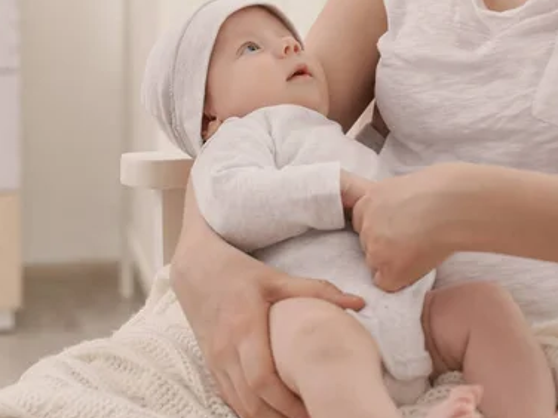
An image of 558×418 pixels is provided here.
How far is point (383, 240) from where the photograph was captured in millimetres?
937

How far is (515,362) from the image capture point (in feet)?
2.91

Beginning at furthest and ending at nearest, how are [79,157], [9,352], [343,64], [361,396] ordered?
[79,157] → [9,352] → [343,64] → [361,396]

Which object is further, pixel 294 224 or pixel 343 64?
pixel 343 64

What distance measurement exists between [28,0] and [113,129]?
1.29 feet

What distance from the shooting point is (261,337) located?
947mm

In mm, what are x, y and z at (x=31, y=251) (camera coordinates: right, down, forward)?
(-661, 113, 3026)

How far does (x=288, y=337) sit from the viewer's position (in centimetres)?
91

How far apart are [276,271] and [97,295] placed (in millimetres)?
2012

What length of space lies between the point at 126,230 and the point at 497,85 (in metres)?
1.98

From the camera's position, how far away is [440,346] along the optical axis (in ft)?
3.14

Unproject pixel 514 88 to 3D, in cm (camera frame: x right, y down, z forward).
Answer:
(22, -11, 105)

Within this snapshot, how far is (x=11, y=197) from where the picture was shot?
2.58m

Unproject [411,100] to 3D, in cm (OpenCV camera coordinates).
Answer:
(13, -11, 113)

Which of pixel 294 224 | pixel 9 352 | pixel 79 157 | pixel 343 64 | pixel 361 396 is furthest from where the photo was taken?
pixel 79 157

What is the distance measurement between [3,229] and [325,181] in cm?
175

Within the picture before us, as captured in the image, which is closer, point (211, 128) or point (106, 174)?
point (211, 128)

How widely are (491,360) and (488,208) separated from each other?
0.12 metres

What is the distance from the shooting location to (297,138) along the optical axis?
1079mm

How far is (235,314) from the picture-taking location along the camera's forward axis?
0.98 m

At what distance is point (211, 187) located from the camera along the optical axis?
3.42 feet

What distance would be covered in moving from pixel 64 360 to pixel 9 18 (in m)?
1.62
